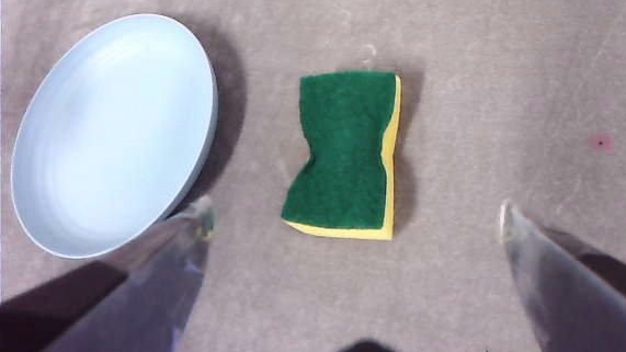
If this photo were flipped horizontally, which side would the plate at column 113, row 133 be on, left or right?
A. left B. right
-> B
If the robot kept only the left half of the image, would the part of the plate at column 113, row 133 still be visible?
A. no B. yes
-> B
